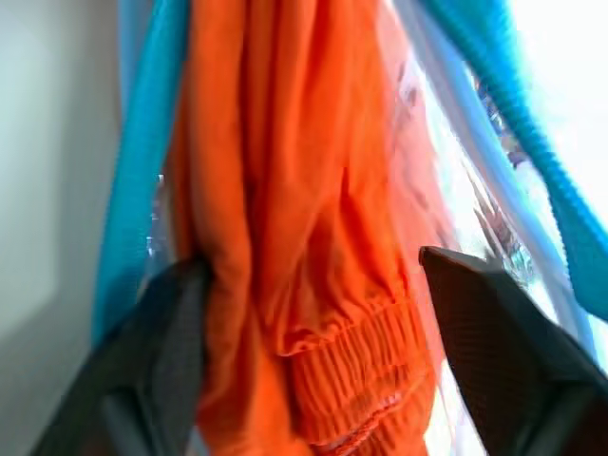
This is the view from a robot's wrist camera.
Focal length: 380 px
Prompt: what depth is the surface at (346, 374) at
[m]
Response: 0.107 m.

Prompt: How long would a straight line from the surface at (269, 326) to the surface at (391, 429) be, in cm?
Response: 6.3 cm.

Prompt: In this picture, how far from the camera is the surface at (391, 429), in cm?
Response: 12.1 cm.

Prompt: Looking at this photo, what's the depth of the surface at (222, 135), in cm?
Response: 7.6 cm.

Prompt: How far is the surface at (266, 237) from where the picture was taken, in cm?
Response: 8.7 cm.

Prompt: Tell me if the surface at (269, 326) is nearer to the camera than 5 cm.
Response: No.

